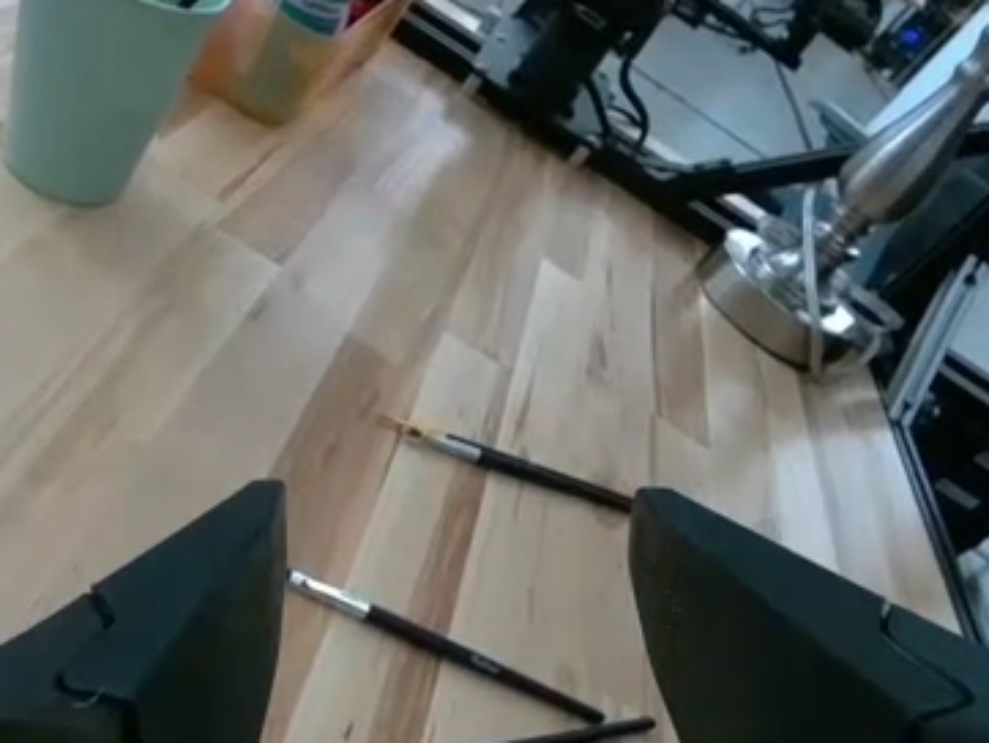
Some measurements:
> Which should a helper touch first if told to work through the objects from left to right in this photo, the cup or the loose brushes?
The cup.
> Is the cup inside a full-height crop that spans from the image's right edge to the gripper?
No.
